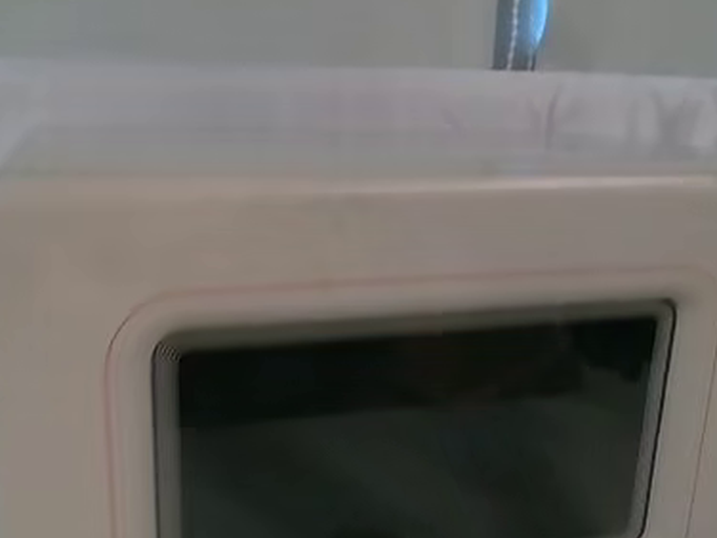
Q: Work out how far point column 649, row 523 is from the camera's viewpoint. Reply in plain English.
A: Depth: 370 mm.
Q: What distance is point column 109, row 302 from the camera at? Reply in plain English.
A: About 243 mm.
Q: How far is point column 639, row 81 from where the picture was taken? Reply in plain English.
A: That's 734 mm.
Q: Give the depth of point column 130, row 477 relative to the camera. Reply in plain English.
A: It's about 263 mm away.
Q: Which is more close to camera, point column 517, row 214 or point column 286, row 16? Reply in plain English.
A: Point column 517, row 214 is the nearer one.
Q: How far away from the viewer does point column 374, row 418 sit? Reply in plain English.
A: Roughly 302 mm from the viewpoint.
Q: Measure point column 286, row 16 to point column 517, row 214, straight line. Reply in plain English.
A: roughly 623 mm
